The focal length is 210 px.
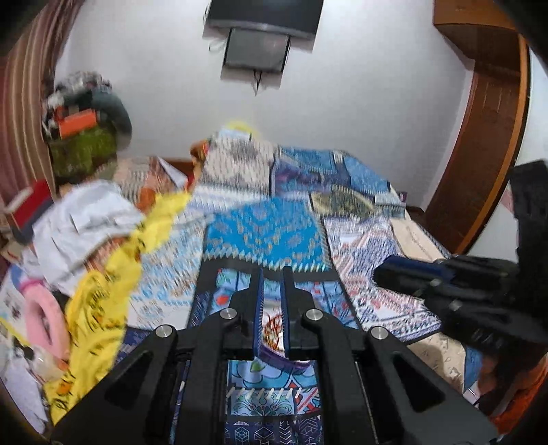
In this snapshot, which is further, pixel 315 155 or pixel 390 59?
pixel 390 59

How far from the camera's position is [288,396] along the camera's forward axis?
16.2 centimetres

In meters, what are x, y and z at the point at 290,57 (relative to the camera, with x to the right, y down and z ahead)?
(0.111, -1.120, 1.124)

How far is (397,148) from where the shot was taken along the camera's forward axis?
1.60 metres

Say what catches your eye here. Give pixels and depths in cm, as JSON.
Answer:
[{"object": "screen", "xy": [257, 47], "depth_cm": 100.6}]

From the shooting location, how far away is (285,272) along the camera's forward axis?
0.388ft

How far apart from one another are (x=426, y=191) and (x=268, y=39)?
217.1 cm

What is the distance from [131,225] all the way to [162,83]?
3.906 feet

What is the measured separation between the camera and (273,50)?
40.41 inches

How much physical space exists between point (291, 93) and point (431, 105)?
136.5 cm

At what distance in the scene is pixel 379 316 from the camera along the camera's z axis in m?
0.23

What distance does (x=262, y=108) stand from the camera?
1.34 metres

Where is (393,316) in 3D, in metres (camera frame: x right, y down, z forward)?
(0.162, 0.130, 0.231)

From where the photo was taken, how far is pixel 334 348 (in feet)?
0.19

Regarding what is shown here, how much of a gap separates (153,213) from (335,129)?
56.69 inches

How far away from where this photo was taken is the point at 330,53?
1110 mm

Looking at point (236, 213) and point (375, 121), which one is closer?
point (236, 213)

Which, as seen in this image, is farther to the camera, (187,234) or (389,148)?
(389,148)
